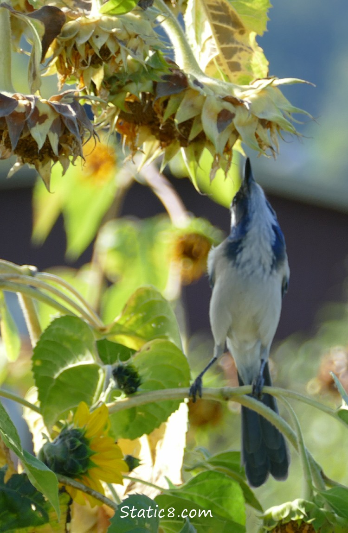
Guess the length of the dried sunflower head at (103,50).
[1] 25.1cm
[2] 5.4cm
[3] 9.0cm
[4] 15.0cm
3
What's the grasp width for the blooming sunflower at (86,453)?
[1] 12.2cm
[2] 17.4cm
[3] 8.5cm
3
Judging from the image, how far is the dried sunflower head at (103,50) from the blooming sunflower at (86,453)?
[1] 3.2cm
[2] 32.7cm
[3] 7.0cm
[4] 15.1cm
2
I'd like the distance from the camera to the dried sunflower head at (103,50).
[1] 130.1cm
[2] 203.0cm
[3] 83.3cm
3
